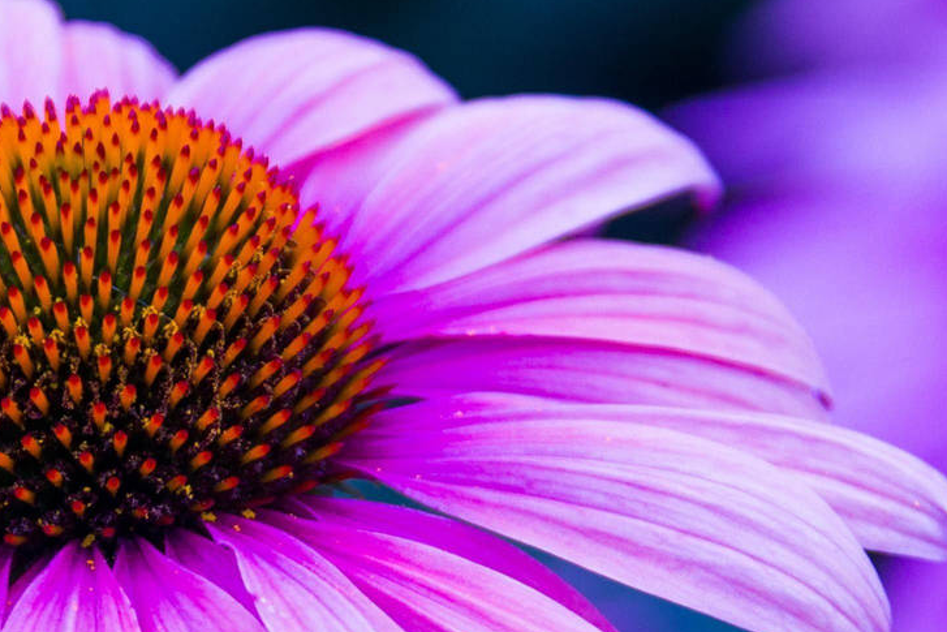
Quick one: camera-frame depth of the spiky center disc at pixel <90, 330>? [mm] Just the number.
172
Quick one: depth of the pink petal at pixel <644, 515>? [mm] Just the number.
154
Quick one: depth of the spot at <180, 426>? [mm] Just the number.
169
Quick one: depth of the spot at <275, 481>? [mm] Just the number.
170
